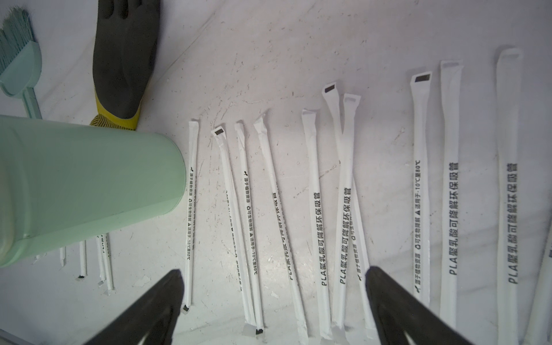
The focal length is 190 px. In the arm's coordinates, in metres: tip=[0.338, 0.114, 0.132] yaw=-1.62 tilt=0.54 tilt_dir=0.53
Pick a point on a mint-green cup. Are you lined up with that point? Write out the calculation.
Mint-green cup: pixel (87, 180)
Spot straight below the gripper: (307, 218)
Error right in the image ≈ -0.157 m
Error up in the image ≈ 0.040 m
Image right, in the arm's axes = (cos(yaw), sin(yaw)) = (cos(-1.62), sin(-1.62)) = (-0.049, -0.999)
Image up, in the arm's axes = (-sin(yaw), cos(yaw)) = (0.999, -0.049)
Move = error right × image right + error up × image up = -0.157 × (-0.049, -0.999) + 0.040 × (0.999, -0.049) = (0.048, 0.155) m
Target = tip + move = (0.338, 0.114) + (0.048, 0.155) = (0.386, 0.269) m
Distance to move = √(0.048² + 0.155²) = 0.162 m
Lined up (within 0.02 m)? 0.162 ≥ 0.02, so no
